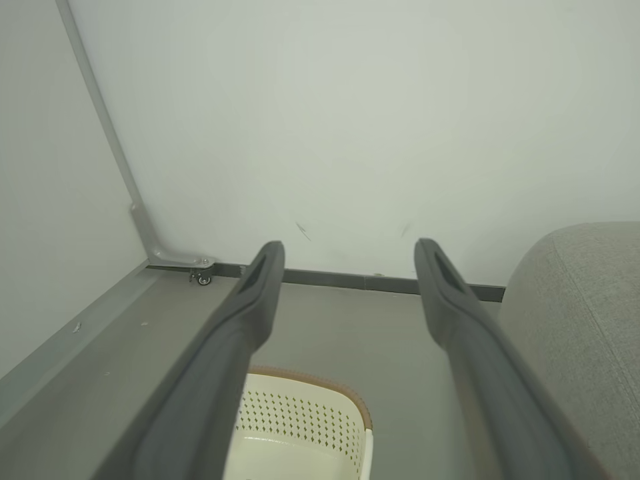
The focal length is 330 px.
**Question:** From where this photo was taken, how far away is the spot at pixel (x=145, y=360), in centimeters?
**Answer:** Roughly 81.4 centimeters from the viewpoint.

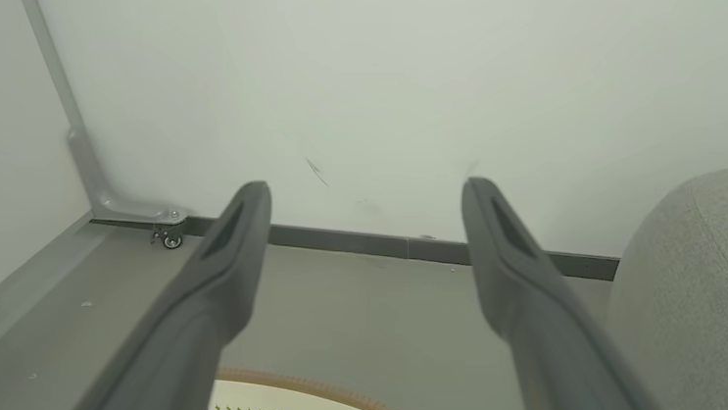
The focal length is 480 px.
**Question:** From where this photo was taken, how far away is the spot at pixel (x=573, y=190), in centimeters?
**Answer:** Roughly 81.6 centimeters from the viewpoint.

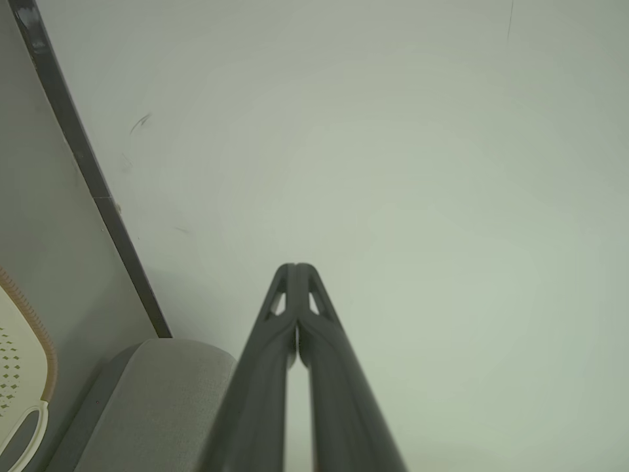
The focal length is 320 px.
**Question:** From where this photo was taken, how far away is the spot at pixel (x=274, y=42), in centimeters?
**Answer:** Roughly 38.8 centimeters from the viewpoint.

